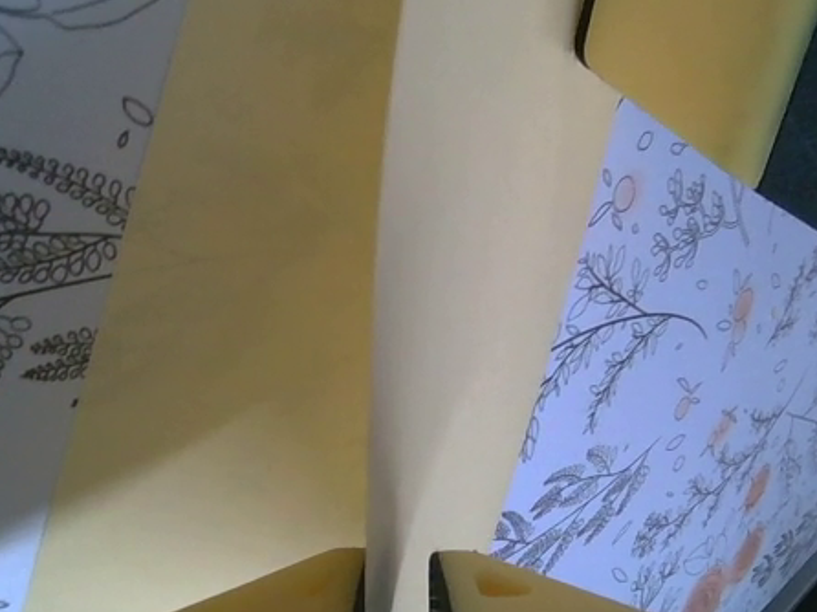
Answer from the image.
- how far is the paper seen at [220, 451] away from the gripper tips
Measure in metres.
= 0.039
